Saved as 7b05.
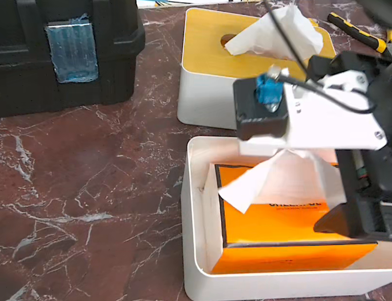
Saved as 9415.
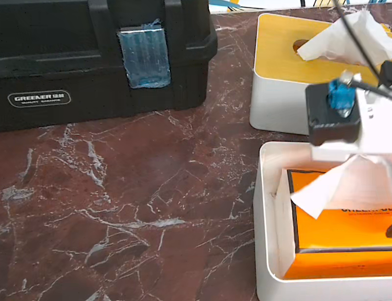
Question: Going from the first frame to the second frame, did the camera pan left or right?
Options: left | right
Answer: left

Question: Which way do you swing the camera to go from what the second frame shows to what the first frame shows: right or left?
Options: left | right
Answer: right

